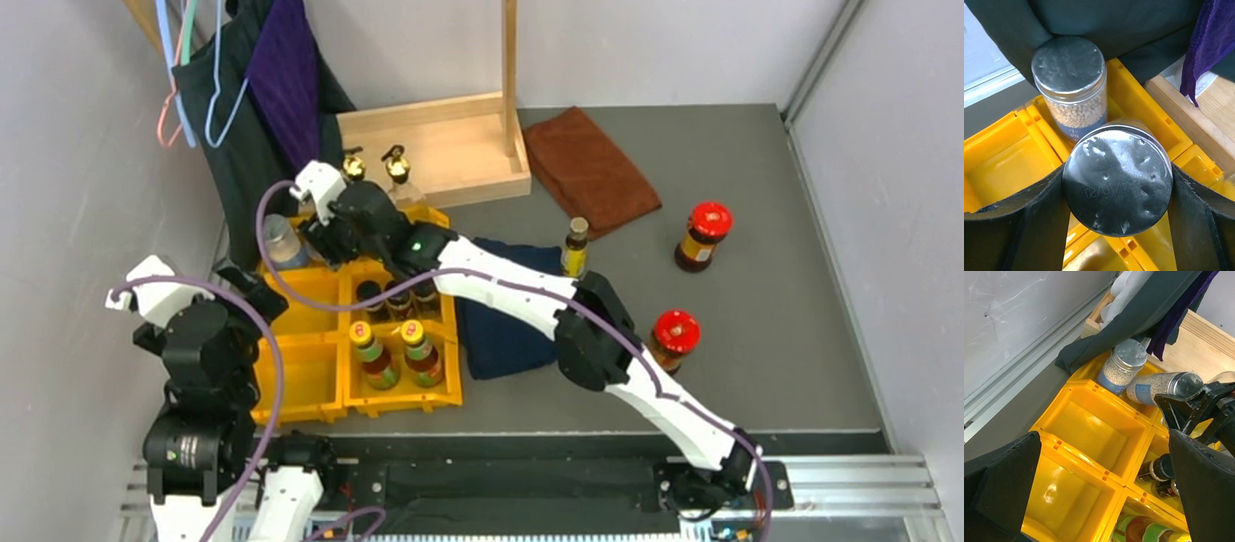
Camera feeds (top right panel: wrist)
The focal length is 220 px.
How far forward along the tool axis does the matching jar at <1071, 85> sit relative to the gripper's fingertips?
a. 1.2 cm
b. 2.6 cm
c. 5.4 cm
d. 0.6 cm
c
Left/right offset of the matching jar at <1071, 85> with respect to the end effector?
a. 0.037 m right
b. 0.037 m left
b
